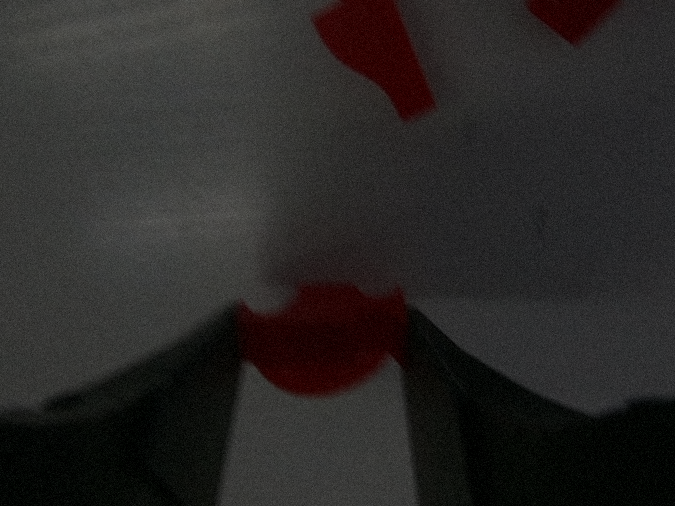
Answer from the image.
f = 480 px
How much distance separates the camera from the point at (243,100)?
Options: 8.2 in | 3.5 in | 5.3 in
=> 5.3 in
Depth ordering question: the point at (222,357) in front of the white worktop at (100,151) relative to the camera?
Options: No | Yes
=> Yes
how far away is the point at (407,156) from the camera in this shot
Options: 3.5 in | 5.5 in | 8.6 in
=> 5.5 in
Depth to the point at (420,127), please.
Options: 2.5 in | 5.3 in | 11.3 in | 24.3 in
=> 5.3 in
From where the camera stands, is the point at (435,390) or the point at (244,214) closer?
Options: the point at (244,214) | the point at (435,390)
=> the point at (435,390)
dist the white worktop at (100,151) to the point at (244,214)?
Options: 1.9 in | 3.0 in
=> 1.9 in
